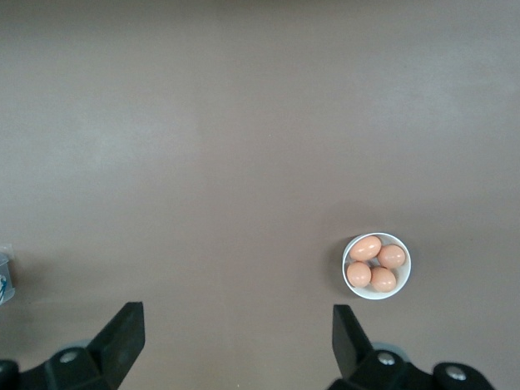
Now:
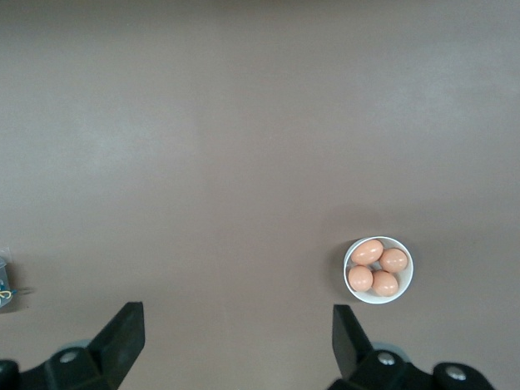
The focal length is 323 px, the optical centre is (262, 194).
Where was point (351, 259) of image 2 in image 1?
[350, 255]
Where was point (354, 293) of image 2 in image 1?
[353, 288]
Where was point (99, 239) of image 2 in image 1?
[100, 235]
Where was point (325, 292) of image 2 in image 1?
[324, 289]
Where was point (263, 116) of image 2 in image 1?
[262, 114]
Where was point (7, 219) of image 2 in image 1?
[10, 217]
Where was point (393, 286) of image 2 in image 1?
[392, 282]
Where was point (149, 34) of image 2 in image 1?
[149, 33]
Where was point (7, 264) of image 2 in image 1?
[10, 260]
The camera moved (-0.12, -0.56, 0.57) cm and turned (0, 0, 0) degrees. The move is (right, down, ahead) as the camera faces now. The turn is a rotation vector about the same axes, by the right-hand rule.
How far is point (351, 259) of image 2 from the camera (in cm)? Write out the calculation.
Same point in image 1: (350, 255)
Lens distortion: small
Corrected for the turn = (350, 255) rotated by (0, 0, 0) degrees = (350, 255)
Disparity in y = 255 − 259 = -4 px, too small to triangulate
Depth by eye ≈ 55.4 cm
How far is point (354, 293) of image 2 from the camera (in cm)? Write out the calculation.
Same point in image 1: (353, 288)
Lens distortion: small
Corrected for the turn = (353, 288) rotated by (0, 0, 0) degrees = (353, 288)
Disparity in y = 288 − 293 = -5 px, too small to triangulate
Depth by eye ≈ 54.4 cm
